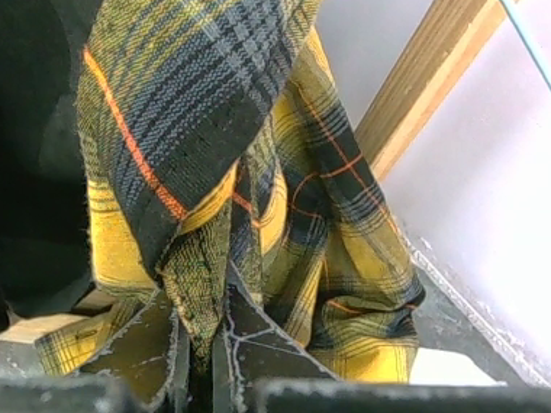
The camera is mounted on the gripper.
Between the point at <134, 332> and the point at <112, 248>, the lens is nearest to the point at <134, 332>.
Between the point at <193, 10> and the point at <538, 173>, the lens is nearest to the point at <193, 10>.
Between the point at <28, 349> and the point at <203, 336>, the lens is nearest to the point at <203, 336>.
